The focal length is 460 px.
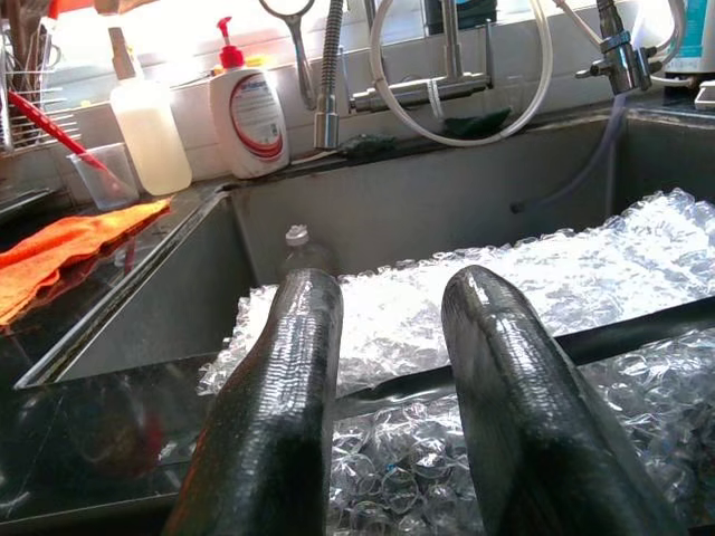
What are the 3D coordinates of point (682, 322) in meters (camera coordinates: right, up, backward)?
(0.098, -0.017, -0.135)

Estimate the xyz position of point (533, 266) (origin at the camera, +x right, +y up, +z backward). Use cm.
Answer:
(6.6, 0.0, -17.1)

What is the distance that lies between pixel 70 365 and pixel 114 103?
1.406ft

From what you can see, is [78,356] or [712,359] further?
[78,356]

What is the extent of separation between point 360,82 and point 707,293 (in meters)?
0.50

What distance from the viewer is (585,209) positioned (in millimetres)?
612

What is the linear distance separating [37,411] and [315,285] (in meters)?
0.17

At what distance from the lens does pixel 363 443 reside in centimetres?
12.3

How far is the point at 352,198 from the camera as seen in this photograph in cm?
59.2

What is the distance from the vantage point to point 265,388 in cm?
6.1

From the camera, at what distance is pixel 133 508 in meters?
0.14

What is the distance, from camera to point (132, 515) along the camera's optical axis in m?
0.14

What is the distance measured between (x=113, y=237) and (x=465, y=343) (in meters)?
0.43

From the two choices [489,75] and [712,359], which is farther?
[489,75]

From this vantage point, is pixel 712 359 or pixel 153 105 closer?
pixel 712 359

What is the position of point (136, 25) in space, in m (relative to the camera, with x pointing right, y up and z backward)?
(-0.312, 0.335, -0.619)

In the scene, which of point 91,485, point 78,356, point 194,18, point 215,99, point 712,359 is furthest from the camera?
point 194,18

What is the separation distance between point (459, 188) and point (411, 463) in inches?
20.22

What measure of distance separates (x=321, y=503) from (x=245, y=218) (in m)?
0.56

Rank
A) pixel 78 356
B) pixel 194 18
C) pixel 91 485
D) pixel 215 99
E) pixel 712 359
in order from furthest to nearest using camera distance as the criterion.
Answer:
pixel 194 18
pixel 215 99
pixel 78 356
pixel 91 485
pixel 712 359

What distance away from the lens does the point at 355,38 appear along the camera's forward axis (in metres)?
0.56

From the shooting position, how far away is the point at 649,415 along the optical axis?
0.392 feet

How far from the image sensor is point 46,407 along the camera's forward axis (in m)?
0.19
